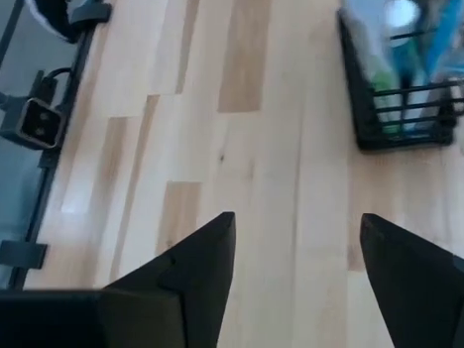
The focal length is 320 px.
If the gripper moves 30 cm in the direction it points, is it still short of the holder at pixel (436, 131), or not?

Nope.

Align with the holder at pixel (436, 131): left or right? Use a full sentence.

Relative to the end effector, the holder at pixel (436, 131) falls on the right.

